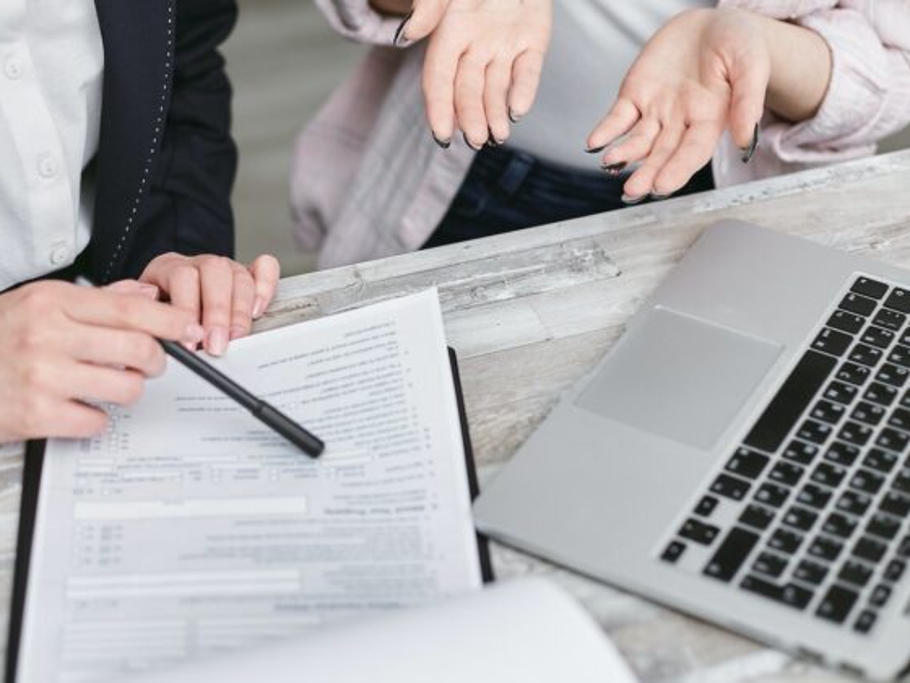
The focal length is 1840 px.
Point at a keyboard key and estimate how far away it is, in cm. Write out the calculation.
Location: (790, 400)
Opposite edges: (756, 448), (824, 355)
Size in the image = √((824 − 756)² + (448 − 355)²) = 115 px
True size ≈ 6.1 cm
Depth = focal length × true size ÷ size in the image = 1840 × 6.1 ÷ 115 = 97.6 cm
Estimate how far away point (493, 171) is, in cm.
142.8
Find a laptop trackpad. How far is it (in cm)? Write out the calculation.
Location: (678, 378)
Opposite edges: (579, 395), (777, 356)
Size in the image = √((777 − 579)² + (395 − 356)²) = 202 px
True size ≈ 11.0 cm
Depth = focal length × true size ÷ size in the image = 1840 × 11.0 ÷ 202 = 100.2 cm
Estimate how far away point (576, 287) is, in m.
1.094
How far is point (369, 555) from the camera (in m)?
0.914
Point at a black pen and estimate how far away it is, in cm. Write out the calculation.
Location: (247, 400)
Opposite edges: (160, 340), (320, 452)
Size in the image = √((320 − 160)² + (452 − 340)²) = 195 px
True size ≈ 10.3 cm
Depth = focal length × true size ÷ size in the image = 1840 × 10.3 ÷ 195 = 97.2 cm
